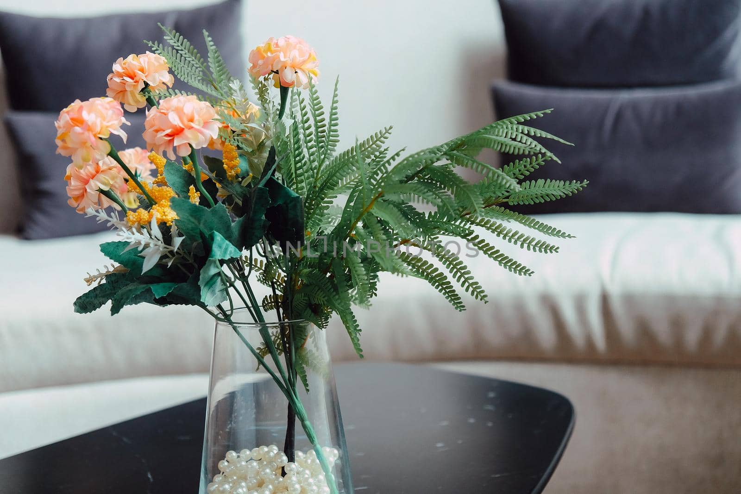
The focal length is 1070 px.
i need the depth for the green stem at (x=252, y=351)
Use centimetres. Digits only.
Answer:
91.8
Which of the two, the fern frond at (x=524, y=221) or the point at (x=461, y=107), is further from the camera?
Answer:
point at (x=461, y=107)
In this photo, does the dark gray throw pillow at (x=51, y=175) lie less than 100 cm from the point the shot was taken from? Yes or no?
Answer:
no
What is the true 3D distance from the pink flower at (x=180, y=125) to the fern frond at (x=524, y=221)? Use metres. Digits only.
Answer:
0.296
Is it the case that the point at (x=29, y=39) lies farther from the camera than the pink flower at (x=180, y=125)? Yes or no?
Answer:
yes
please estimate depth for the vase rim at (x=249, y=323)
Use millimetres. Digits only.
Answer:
916
